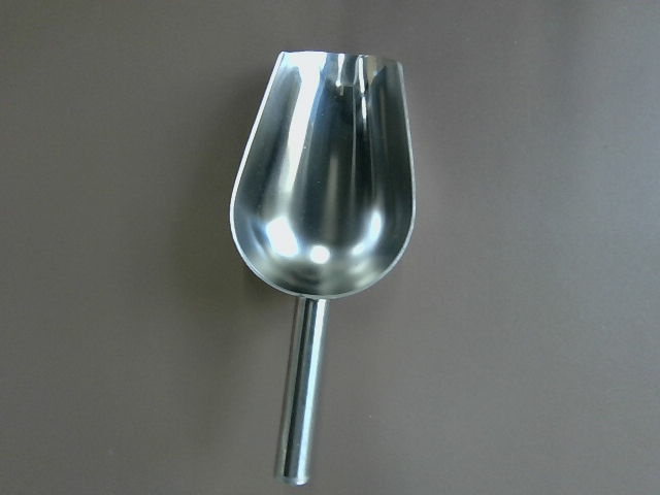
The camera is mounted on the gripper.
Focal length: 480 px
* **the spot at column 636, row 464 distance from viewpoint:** 27.8 cm
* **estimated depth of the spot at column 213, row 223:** 29.4 cm
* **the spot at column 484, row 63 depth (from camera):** 27.8 cm
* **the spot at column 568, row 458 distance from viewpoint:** 28.1 cm
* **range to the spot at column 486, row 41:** 27.7 cm
